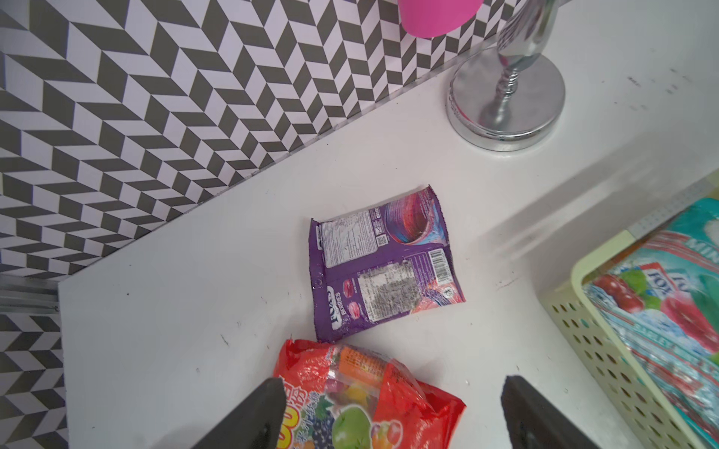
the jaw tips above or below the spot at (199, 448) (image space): above
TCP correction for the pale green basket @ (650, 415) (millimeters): right 202, down 106
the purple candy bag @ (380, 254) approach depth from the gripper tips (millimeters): 183
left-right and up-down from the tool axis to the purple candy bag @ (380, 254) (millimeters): right 2, down 55
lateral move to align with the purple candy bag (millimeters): right 2
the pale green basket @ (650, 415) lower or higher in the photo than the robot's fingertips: lower
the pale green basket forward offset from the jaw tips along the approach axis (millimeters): 48
